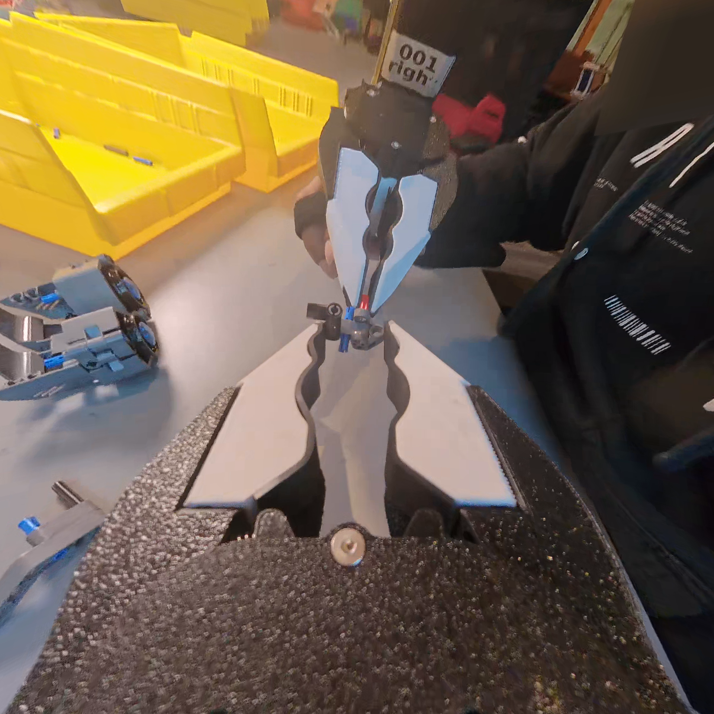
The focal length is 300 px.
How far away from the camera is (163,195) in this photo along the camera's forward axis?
0.258 metres

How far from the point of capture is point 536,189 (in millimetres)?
348

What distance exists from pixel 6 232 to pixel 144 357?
21.0cm

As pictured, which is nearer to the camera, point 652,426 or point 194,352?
point 652,426

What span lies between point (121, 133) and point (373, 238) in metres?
0.371

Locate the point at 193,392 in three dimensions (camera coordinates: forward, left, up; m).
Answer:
(0.197, 0.108, -0.023)

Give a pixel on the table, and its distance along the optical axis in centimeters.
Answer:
(231, 289), 26.7 centimeters

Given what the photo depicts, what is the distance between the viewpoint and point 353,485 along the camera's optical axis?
0.589 ft

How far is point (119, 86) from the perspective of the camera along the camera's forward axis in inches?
12.97

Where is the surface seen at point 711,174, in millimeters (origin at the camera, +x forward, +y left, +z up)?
(172, -203, 105)

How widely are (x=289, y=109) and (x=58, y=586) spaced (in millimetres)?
614

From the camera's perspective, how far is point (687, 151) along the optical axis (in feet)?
0.587

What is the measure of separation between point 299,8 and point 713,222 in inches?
132.72

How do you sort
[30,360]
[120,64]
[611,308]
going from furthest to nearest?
[120,64]
[611,308]
[30,360]

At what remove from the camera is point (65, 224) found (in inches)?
9.12

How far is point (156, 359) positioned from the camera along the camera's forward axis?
20.6cm

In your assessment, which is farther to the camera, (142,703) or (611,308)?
(611,308)

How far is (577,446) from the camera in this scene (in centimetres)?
21.5
